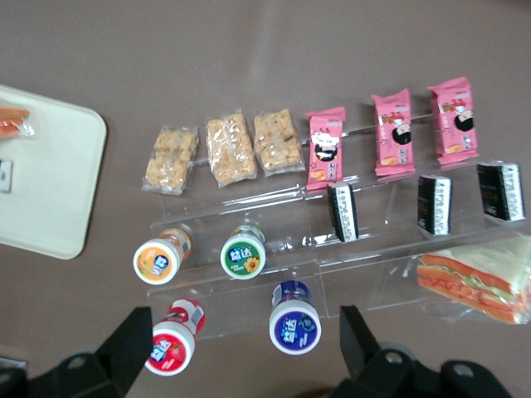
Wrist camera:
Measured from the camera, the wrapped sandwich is 32 cm away.
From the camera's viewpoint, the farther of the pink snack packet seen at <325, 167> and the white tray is the white tray.
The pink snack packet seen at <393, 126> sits 47 cm from the camera.
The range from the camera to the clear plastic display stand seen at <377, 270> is 56 cm.
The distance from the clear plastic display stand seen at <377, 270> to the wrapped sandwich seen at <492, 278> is 25 cm.
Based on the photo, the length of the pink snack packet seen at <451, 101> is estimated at 12 cm.
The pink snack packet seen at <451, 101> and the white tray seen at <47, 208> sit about 69 cm from each other.
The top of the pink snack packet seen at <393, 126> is 7 cm above the table.
